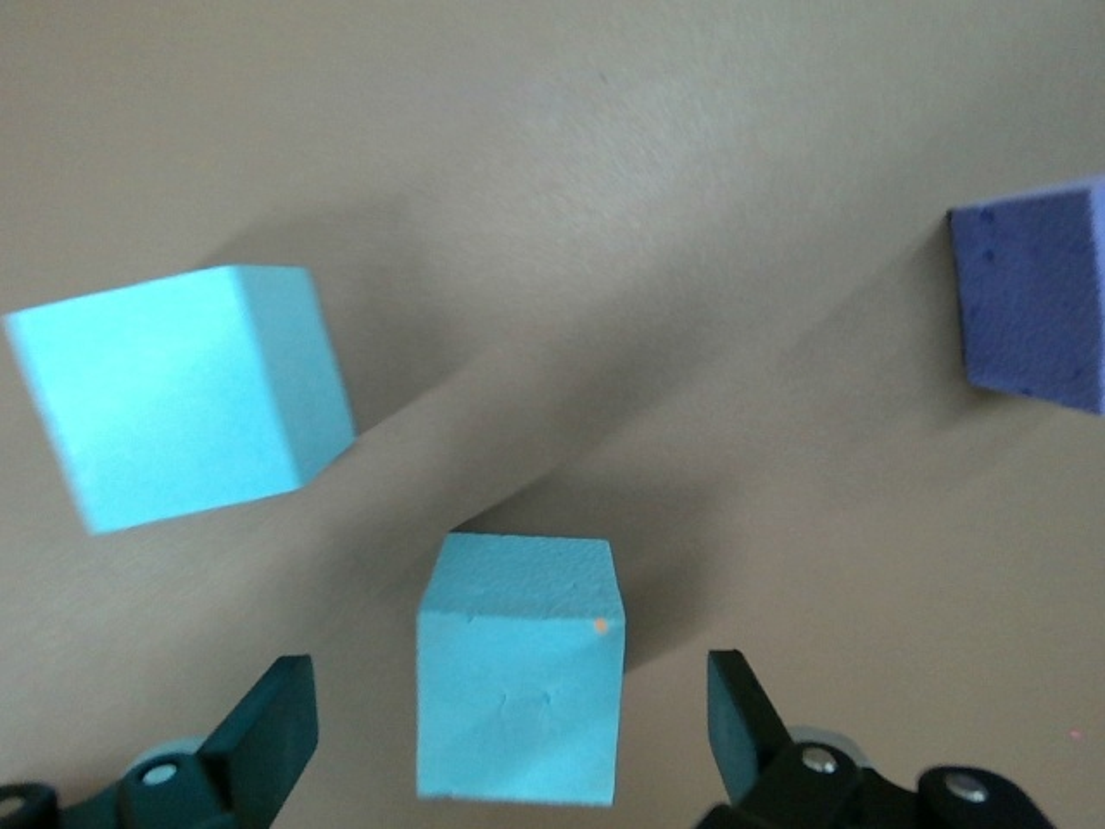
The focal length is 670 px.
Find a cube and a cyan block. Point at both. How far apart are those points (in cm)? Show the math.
Cube: pixel (1029, 249), depth: about 18.9 cm
Cyan block: pixel (190, 392), depth: about 17.4 cm
Difference in the image plane: about 23.4 cm
Depth difference = 18.9 - 17.4 = 1.5 cm
Distance = sqrt(difference in the image plane^2 + depth difference^2) = sqrt(23.4^2 + 1.5^2) = 23.4 cm
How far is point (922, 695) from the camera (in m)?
0.257
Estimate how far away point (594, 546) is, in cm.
23.7
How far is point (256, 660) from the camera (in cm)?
25.4
